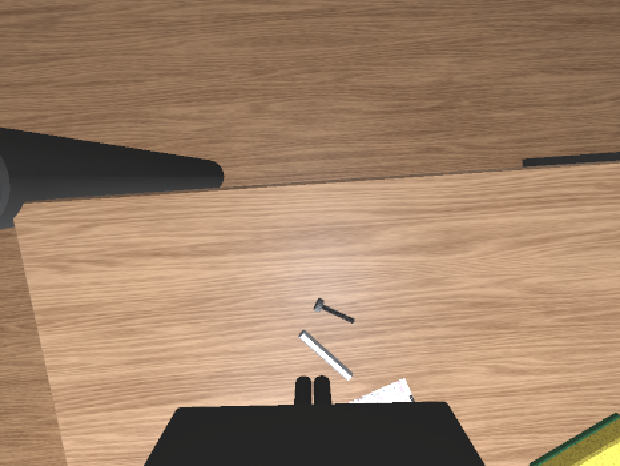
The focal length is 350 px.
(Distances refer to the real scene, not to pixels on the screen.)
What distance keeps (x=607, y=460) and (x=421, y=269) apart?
0.838 feet

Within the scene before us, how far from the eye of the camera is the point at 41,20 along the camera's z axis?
0.949 metres

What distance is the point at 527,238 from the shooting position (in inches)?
12.36

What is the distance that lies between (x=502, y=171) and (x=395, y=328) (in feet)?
0.553

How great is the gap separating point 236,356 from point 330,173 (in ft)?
2.500

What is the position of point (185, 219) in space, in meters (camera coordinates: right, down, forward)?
(-0.106, -0.012, 0.307)

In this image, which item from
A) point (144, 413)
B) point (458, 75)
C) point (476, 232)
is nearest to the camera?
point (476, 232)

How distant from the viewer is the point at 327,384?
0.509ft

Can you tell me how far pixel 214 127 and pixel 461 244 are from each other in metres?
0.849

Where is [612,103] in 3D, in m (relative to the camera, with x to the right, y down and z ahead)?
(0.874, -0.374, 1.001)

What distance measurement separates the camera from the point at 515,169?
30.4 centimetres

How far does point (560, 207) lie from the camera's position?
310 millimetres

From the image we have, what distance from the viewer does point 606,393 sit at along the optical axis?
34.0 cm

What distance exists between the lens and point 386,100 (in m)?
0.992

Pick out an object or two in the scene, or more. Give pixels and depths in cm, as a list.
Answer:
- bolt [334, 312]: 31.4 cm
- sponge [599, 461]: 32.4 cm

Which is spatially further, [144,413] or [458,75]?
[458,75]

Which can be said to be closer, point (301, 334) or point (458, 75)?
point (301, 334)

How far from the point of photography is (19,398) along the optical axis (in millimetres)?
1121
